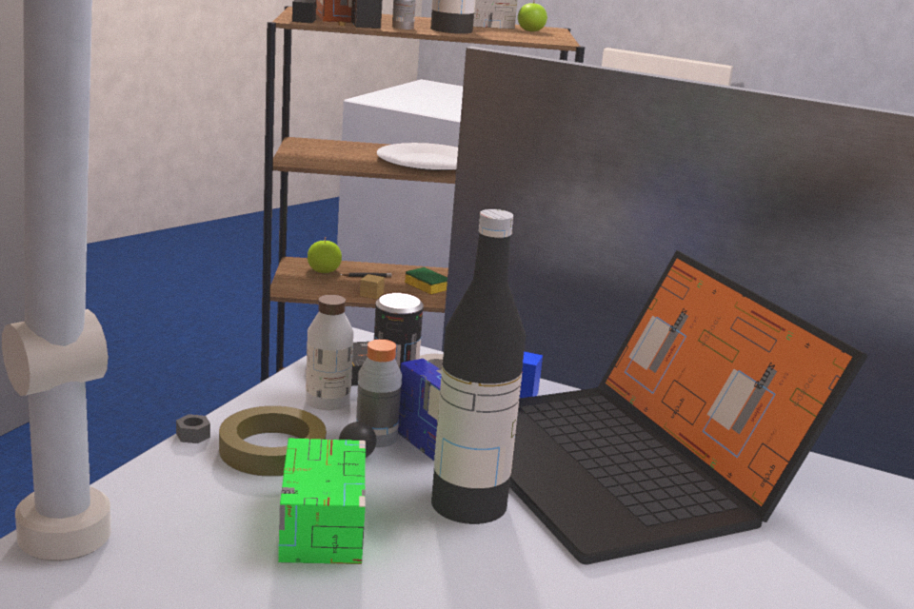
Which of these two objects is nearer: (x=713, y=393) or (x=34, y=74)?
(x=34, y=74)

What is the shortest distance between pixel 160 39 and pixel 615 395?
3512 mm

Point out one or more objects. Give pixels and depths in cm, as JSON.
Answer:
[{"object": "nut", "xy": [193, 428], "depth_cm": 119.1}, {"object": "laptop", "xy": [682, 422], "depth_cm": 125.1}]

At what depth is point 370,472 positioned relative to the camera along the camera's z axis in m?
1.169

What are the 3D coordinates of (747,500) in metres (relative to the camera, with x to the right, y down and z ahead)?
(0.294, 0.199, 1.143)

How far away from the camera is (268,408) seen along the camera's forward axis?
1.232 meters

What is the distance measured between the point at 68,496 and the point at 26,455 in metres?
2.081

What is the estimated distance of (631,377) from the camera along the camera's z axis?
1339 millimetres

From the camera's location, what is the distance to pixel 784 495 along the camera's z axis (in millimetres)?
1193

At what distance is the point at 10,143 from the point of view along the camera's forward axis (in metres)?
2.781

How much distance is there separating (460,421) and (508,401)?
0.049 m

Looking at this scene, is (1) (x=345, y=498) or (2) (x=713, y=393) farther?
(2) (x=713, y=393)

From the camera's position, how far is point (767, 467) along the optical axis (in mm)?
1137

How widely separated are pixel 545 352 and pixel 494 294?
74.9cm

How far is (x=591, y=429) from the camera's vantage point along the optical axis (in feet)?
4.171

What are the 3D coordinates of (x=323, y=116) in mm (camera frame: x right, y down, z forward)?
(-603, -848, 5102)

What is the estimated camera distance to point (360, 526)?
100.1 cm

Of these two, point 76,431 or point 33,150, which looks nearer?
point 33,150
